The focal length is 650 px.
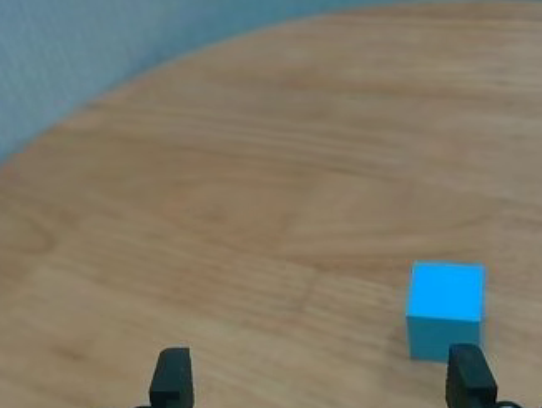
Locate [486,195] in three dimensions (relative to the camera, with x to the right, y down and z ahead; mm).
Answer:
(117, -5, 352)

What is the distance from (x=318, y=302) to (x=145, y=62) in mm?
320

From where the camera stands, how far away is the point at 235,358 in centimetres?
30.7

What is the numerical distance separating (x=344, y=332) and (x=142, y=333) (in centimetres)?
10.3

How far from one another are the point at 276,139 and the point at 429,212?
0.412 feet

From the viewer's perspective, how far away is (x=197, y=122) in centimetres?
47.0

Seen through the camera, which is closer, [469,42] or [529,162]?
[529,162]

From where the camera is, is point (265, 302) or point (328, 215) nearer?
point (265, 302)

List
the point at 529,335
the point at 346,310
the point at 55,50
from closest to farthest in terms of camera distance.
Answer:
the point at 529,335, the point at 346,310, the point at 55,50

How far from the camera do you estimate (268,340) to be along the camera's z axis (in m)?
0.31

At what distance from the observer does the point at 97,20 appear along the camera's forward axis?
512 millimetres

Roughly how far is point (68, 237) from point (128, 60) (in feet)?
0.67

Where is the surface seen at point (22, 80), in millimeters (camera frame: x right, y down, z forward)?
(-185, -92, 485)

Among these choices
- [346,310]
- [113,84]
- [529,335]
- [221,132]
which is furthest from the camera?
[113,84]

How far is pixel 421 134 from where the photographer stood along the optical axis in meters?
0.40

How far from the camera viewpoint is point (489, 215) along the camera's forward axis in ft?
1.12

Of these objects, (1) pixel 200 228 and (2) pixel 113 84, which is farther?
(2) pixel 113 84

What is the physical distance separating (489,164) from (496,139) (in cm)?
2.4

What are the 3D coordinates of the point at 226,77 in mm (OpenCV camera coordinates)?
(-34, -99, 510)

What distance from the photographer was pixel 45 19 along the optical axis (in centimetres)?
48.1

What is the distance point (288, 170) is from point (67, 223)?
0.470 feet

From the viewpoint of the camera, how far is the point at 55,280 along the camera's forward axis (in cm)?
37.5

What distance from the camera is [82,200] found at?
42.8cm
